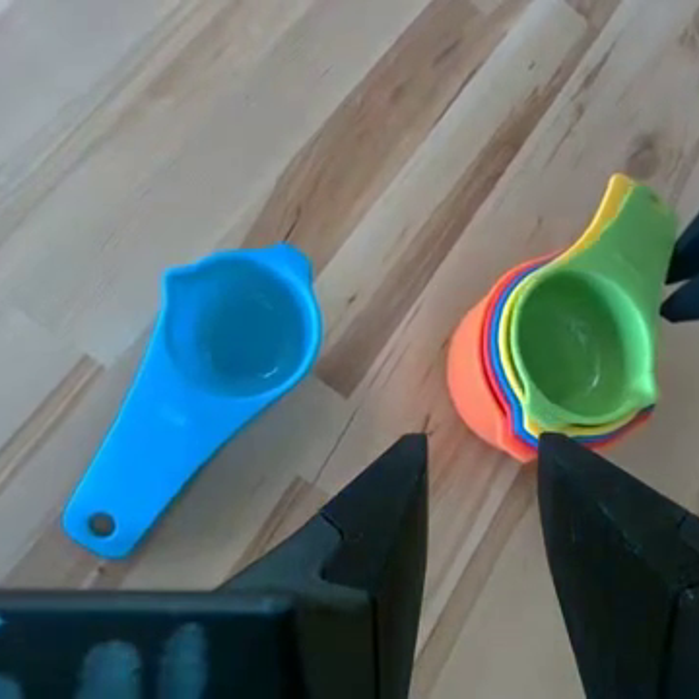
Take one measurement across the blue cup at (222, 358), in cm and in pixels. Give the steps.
Real size ~ 12.0 cm
Edges: (149, 529), (270, 247)
Apparent size = sqrt((270 - 149)**2 + (529 - 247)**2) = 307 px
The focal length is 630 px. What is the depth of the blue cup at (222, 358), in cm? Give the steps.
Distance from the camera = focal length * real size / apparent size = 630 * 12.0 / 307 = 24.6 cm
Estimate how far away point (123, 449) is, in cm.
23.7
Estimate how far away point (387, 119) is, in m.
0.325
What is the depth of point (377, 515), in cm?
7.4
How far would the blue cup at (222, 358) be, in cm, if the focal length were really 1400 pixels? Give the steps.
Distance from the camera = focal length * real size / apparent size = 1400 * 12.0 / 307 = 54.7 cm
